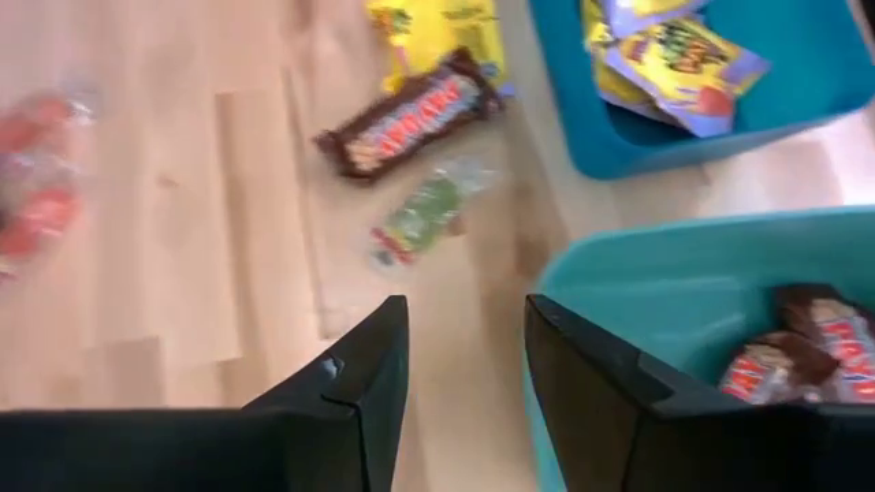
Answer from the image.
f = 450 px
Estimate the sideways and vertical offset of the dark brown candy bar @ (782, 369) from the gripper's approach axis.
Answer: The sideways and vertical offset from the gripper's axis to the dark brown candy bar @ (782, 369) is 15.3cm right and 7.3cm down.
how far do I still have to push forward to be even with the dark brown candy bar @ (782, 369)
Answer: Approx. 7.9cm.
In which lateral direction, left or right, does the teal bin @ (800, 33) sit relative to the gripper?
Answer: Right, that's it.
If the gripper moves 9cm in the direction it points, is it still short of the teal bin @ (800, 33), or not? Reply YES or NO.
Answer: YES
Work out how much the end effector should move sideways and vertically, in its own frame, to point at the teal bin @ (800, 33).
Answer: The alignment correction needed for the teal bin @ (800, 33) in gripper coordinates is 17.4cm right and 7.7cm up.
